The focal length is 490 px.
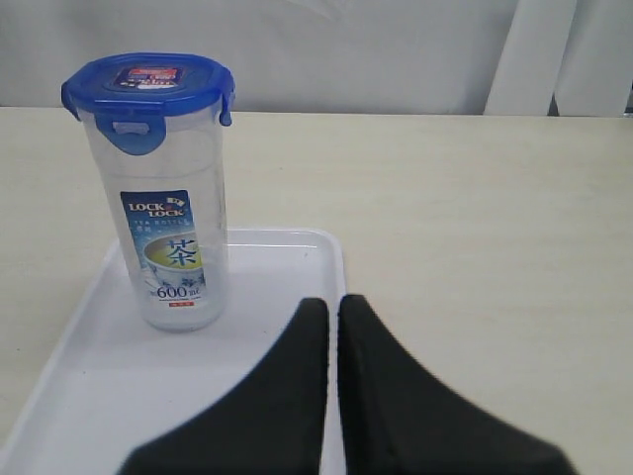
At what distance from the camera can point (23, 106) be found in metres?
0.68

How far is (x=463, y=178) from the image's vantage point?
56.1cm

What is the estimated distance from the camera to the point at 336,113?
0.73 m

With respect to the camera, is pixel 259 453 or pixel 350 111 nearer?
pixel 259 453

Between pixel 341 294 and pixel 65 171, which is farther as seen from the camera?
pixel 65 171

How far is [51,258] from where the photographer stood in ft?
1.35

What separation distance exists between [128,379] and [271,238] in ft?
0.56

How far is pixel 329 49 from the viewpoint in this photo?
26.59 inches

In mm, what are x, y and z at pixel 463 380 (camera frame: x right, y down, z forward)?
(99, 110, 330)

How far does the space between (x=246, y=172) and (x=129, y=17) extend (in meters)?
0.27

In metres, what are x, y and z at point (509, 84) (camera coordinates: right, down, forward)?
(0.276, -0.189, 0.701)

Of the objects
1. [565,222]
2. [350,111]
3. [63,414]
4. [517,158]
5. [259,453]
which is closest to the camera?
[259,453]

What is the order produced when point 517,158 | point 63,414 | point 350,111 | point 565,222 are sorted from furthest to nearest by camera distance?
point 350,111 → point 517,158 → point 565,222 → point 63,414

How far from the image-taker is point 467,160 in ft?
1.96

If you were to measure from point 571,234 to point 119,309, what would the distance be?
0.41m

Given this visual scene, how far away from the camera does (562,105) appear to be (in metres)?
0.72

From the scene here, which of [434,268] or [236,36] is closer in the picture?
[434,268]

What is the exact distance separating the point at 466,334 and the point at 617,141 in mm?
461

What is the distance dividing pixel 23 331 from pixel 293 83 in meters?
0.48

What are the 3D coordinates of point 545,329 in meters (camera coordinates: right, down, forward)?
(0.174, 0.085, 0.373)

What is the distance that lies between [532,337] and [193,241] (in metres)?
0.26

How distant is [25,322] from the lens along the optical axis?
13.95 inches

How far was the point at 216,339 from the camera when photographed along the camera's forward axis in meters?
0.35
